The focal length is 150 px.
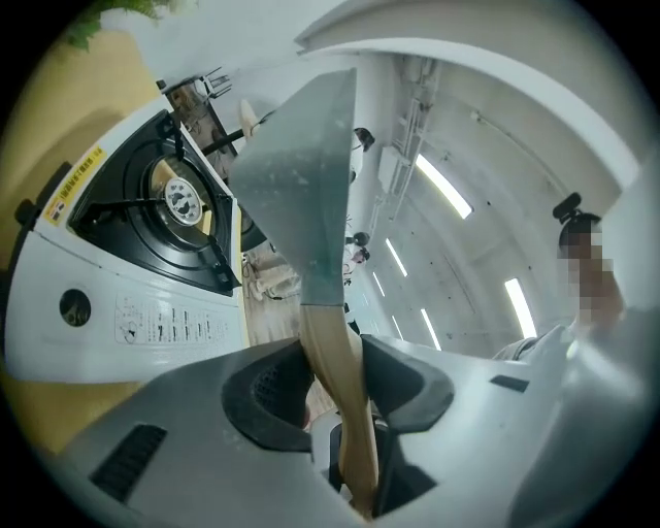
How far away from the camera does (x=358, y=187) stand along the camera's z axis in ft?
12.048

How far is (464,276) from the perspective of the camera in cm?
246.8

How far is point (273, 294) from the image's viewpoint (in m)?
2.128

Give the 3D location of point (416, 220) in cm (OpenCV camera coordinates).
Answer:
(201.0, -98.7, 340.9)

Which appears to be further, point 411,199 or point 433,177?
point 411,199

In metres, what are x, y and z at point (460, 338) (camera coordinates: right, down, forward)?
(2.988, 1.811, 2.802)

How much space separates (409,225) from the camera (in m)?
3.719

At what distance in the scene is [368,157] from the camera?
9.781 feet

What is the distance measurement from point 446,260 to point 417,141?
2.381 metres

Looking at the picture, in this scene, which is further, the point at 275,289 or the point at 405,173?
the point at 405,173

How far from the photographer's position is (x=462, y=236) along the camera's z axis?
88.68 inches

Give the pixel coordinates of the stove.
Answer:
[135,308]

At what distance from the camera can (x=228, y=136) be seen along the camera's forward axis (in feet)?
3.240

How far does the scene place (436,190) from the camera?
244.3 cm

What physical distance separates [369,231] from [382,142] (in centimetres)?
279.2

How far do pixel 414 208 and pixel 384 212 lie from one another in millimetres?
886

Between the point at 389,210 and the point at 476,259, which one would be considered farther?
the point at 389,210

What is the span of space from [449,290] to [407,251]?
5.190ft

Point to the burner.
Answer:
[182, 199]
